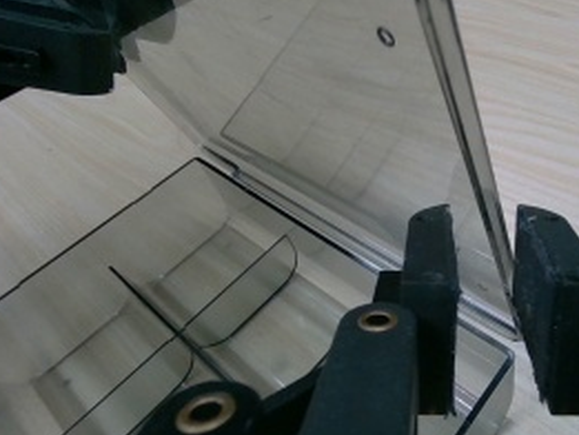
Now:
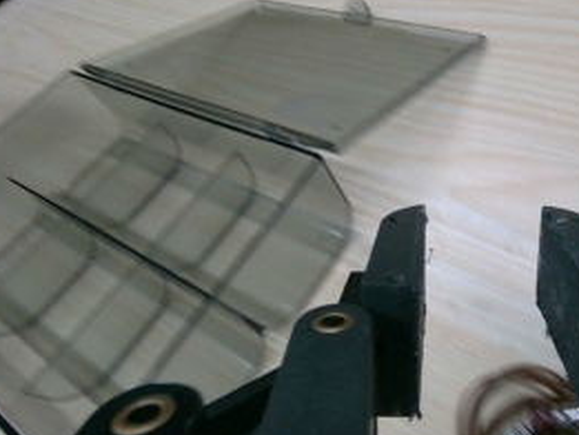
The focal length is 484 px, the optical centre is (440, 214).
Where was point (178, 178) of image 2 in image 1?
[289, 295]
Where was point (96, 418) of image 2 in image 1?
on the gripper
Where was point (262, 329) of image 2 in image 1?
out of view
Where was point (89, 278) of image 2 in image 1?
hidden
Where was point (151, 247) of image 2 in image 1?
[255, 382]
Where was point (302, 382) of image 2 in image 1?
on the gripper
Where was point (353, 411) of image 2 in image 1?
on the gripper
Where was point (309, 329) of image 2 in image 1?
on the gripper
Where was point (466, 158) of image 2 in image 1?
out of view
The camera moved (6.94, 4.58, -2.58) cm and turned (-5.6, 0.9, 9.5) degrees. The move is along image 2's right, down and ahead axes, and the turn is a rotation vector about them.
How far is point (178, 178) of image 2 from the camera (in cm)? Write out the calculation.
Match in image 1: (289, 295)
Lens distortion: small
Without the rotation = (289, 295) rotated by (5.6, -0.9, -9.5) degrees = (294, 272)
Disparity in x = 294 - 178 = 116 px
Pixels from centre = 294 - 440 = -146 px
Depth = (focal length × move right - pixels from centre × move ahead) / disparity = (484 × 6.94 - (-146) × (-2.58)) / 116 = (3358.96 - 376.68) / 116 = 2982.28 / 116 = 25.7 cm
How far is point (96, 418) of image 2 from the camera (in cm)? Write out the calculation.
Match in image 1: it moves with the camera, so can't triangulate
Depth by eye ≈ 5.5 cm
